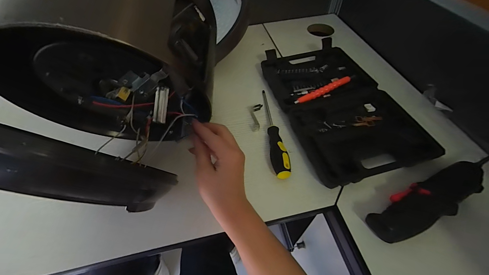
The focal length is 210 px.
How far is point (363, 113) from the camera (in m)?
0.43
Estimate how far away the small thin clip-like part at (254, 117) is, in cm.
43.1
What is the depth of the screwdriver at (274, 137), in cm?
40.7
